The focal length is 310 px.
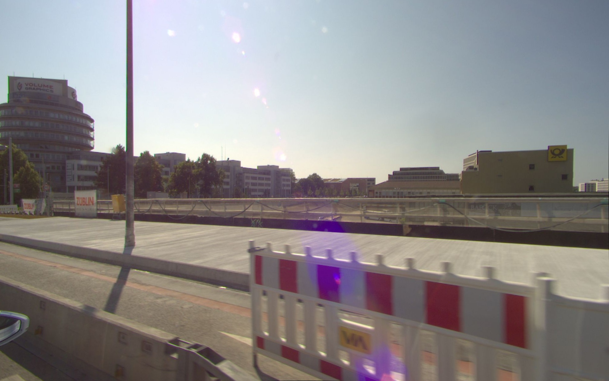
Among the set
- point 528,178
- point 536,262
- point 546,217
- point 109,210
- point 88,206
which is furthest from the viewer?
point 528,178

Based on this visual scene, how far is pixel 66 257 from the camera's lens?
338 inches

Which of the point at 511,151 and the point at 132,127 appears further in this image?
the point at 511,151

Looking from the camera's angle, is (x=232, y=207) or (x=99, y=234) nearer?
(x=99, y=234)

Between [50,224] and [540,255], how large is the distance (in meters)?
19.9

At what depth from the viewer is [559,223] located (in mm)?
7930

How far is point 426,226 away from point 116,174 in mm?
81920

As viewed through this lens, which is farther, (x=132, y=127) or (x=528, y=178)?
(x=528, y=178)

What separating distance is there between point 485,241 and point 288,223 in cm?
678

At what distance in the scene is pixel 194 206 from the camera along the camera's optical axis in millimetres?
15421

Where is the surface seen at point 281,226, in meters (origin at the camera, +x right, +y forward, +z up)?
(-0.95, 12.47, -1.18)

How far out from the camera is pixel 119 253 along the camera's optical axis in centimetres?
778

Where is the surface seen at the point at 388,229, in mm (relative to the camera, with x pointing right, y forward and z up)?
(2725, 10219, -1029)

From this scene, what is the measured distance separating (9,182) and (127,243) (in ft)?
275

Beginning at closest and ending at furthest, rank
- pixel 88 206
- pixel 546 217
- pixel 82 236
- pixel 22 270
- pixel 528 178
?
pixel 22 270
pixel 546 217
pixel 82 236
pixel 88 206
pixel 528 178

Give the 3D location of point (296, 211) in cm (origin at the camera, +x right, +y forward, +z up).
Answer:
(-34, 1212, -57)

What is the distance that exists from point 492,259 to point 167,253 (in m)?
7.17

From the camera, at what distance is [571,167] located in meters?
71.4

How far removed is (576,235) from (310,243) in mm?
6615

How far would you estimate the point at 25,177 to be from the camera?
2346 inches

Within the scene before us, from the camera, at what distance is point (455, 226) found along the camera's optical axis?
917 centimetres

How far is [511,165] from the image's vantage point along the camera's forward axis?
3014 inches

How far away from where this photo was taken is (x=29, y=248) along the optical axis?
33.5 ft
